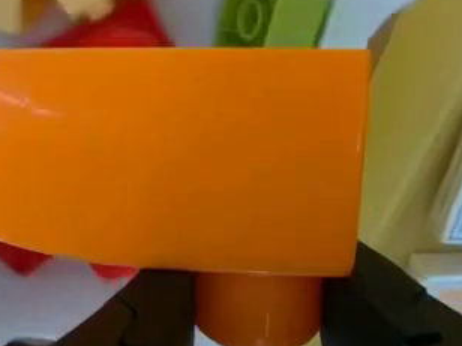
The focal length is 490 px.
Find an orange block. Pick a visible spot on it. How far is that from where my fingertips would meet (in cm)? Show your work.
Where the fingertips would meet: pixel (248, 252), depth ≈ 11.0 cm
Orange block: pixel (150, 158), depth ≈ 7.8 cm
Forward = object depth − fingertip depth = 7.8 − 11.0 = -3.2 cm
Right of the fingertips ≈ -1.9 cm
Down from the fingertips ≈ -2.1 cm
Total distance = √(forward² + right² + down²) = √((-3.2)² + (-1.9)² + (-2.1)²) = 4.3 cm
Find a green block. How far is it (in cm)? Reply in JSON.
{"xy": [275, 8], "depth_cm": 14.9}
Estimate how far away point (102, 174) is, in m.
0.08
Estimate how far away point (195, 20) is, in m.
0.18
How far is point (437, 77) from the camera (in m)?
0.20
